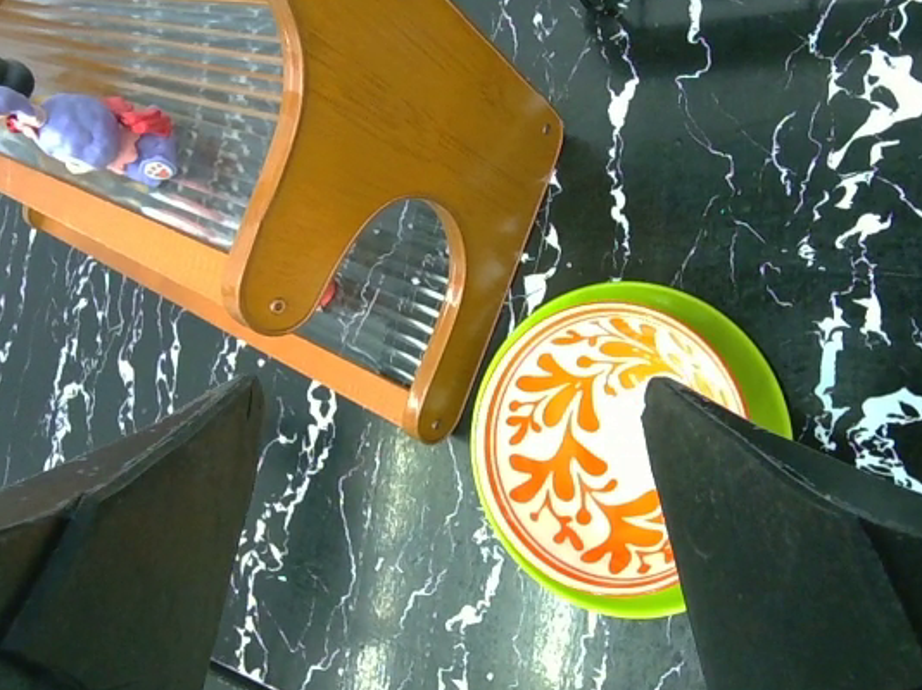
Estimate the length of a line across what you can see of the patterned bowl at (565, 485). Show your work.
True size ≈ 13.8 cm
Edges: (533, 574), (700, 301)
Size in the image = √((700 - 533)² + (574 - 301)²) = 320 px
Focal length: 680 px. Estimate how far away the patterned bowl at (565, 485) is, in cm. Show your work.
Distance from the camera = focal length × true size / size in the image = 680 × 13.8 / 320 = 29.3 cm
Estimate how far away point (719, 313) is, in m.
0.297
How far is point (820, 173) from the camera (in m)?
0.303
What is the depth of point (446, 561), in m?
0.363
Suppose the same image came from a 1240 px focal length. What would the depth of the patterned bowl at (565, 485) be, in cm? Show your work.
Distance from the camera = focal length × true size / size in the image = 1240 × 13.8 / 320 = 53.5 cm
